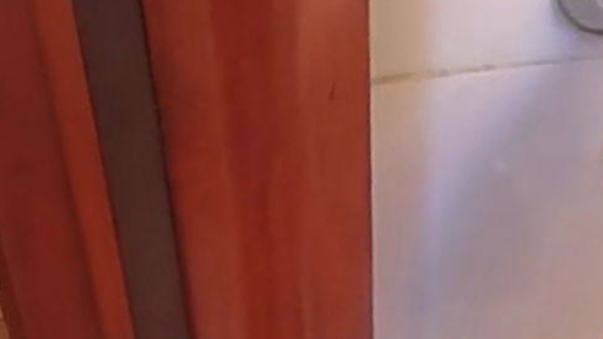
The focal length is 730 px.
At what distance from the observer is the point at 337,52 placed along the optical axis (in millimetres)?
152

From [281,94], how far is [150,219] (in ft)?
0.15

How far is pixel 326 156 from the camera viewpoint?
16.5 cm

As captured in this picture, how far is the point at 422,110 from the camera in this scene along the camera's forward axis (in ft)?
0.61

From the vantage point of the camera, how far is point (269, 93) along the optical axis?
0.16 meters

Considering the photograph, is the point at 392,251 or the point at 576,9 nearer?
the point at 576,9

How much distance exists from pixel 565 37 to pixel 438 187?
0.05 m

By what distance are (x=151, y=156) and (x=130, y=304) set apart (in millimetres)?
41

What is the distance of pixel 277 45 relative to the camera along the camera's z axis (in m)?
0.15

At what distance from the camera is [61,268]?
0.18m

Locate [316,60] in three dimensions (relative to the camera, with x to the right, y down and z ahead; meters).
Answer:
(0.003, -0.023, 0.153)

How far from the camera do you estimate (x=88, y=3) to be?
143 mm

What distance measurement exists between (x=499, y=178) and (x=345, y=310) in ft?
0.18

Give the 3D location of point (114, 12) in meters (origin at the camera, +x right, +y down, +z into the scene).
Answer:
(-0.038, -0.032, 0.146)

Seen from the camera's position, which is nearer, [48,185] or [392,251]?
[48,185]

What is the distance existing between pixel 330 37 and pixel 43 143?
0.07m

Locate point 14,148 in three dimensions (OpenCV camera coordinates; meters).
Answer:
(-0.063, -0.004, 0.153)

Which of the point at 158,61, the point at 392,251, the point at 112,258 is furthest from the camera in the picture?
the point at 392,251

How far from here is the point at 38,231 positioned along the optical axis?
17.1 centimetres

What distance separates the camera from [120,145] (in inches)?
6.32

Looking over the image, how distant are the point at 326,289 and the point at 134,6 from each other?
8.3 cm

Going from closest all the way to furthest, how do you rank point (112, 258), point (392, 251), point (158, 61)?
point (158, 61), point (112, 258), point (392, 251)
